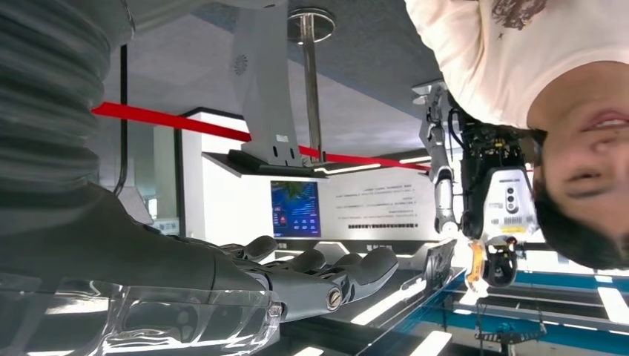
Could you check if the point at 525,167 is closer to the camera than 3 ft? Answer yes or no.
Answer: no
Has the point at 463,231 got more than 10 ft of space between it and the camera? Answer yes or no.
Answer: no
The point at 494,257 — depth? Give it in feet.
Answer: 5.8
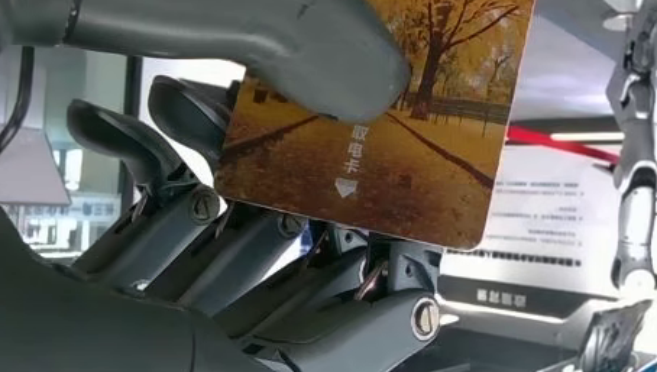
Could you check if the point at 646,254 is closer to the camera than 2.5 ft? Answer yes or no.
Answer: no
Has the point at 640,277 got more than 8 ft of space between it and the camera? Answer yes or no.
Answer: no
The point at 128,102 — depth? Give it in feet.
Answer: 13.1
